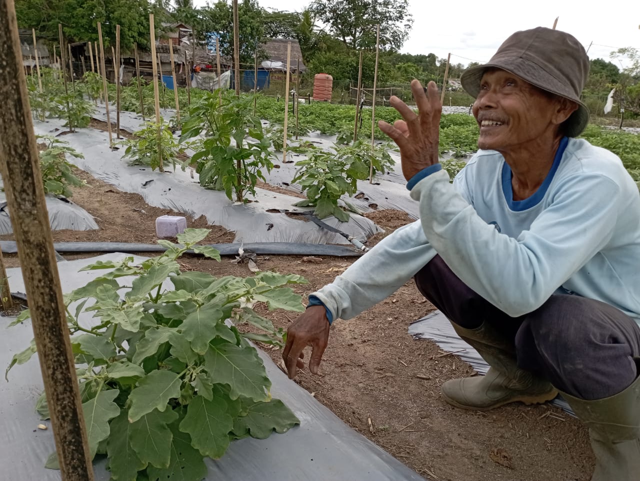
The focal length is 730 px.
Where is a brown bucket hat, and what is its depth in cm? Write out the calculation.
Location: (542, 68)
Endpoints: (496, 52), (584, 82)
Size in pixels = √((584 - 496)² + (82 - 52)²) = 93 px
Physical size ≈ 22.5 cm
Depth = focal length × physical size / size in pixels = 730 × 22.5 / 93 = 176.6 cm
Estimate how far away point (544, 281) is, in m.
1.66
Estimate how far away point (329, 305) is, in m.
1.88
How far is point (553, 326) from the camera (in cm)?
175.3
